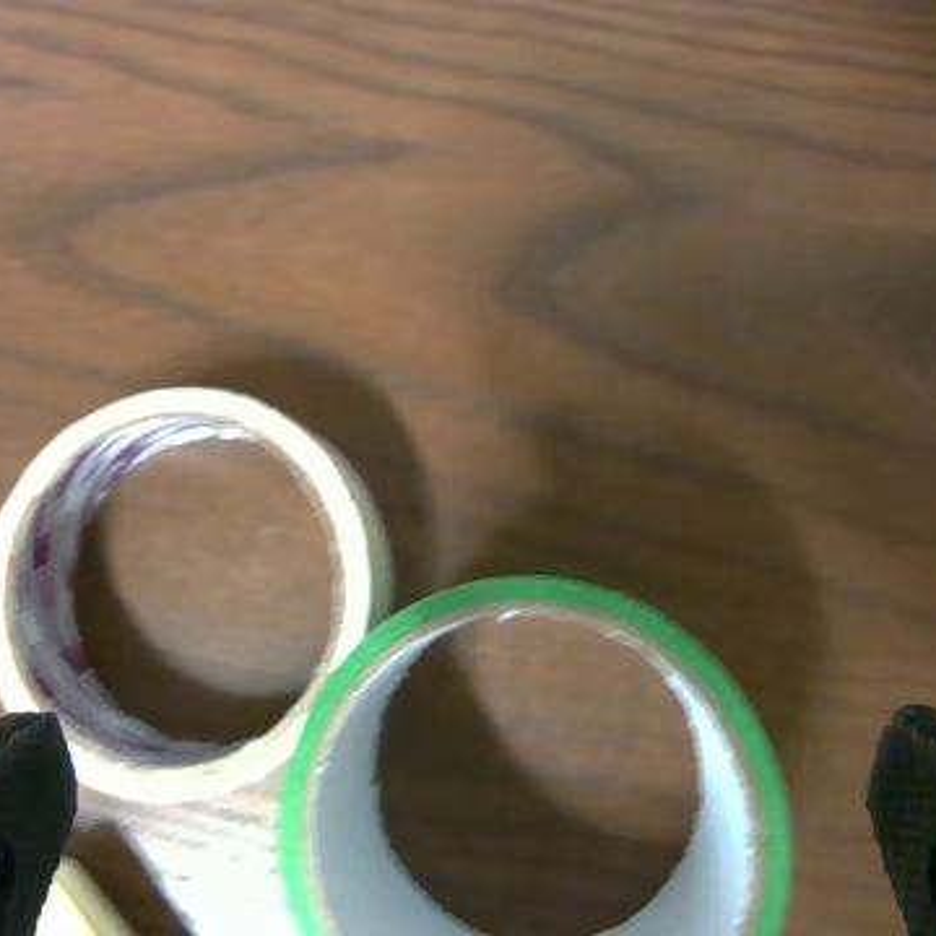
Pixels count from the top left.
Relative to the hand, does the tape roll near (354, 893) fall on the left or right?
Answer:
Left.
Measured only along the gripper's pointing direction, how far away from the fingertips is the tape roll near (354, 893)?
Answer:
4.5 cm.
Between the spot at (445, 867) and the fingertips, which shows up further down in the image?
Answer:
The spot at (445, 867).
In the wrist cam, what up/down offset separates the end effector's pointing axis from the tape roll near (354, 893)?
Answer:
Down by 7.7 cm.
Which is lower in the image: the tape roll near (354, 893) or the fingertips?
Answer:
The tape roll near (354, 893).
